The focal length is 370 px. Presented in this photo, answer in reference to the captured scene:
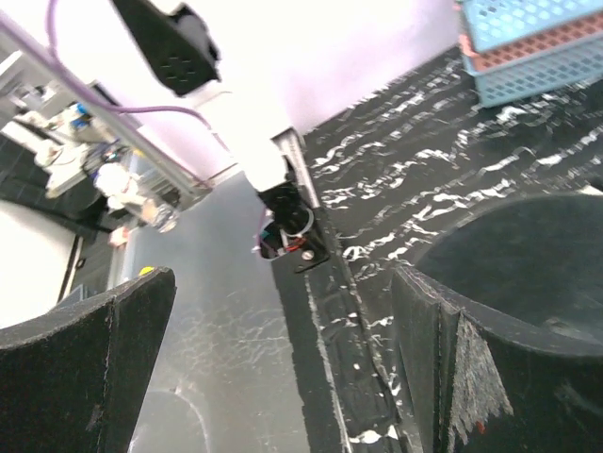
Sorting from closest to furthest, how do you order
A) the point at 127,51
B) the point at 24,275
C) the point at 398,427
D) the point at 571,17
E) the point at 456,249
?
the point at 456,249 → the point at 398,427 → the point at 571,17 → the point at 127,51 → the point at 24,275

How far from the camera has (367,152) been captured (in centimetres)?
73.8

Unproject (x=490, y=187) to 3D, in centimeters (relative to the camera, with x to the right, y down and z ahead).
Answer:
(28.9, -6.6, 56.6)

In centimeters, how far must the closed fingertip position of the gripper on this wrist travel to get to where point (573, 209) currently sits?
19.3

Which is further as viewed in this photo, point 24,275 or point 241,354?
point 24,275

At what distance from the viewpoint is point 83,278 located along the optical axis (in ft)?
8.33

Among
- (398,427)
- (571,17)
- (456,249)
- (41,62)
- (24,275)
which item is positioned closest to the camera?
(456,249)

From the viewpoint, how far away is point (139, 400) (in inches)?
4.52

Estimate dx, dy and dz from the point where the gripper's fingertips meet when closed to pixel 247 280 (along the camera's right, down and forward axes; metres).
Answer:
(-0.097, 0.080, 0.561)

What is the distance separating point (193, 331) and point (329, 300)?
0.938ft

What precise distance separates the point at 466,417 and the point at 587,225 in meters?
0.20

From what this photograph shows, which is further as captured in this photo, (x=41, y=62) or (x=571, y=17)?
(x=41, y=62)

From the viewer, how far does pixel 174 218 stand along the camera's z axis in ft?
3.09

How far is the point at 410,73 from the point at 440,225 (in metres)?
0.41

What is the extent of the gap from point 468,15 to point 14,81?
889 mm

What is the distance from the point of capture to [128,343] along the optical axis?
10.6 cm

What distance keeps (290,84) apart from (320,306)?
502 millimetres

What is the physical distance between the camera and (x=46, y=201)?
1.80 m

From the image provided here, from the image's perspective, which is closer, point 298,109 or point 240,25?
point 240,25

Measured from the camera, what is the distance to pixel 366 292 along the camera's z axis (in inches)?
22.56

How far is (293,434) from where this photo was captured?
50.8 cm

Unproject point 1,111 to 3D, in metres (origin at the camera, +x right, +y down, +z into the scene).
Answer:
(-0.688, -0.270, 0.839)

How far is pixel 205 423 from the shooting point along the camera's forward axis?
0.59 m

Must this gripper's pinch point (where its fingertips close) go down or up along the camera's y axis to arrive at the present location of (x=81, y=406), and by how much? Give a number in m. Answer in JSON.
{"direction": "down", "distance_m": 0.023}

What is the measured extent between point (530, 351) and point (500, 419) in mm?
19

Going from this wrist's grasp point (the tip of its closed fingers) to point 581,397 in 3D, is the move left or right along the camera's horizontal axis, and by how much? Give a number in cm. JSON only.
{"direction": "right", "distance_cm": 5.0}

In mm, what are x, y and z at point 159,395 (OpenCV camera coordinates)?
(-257, 298, 663)
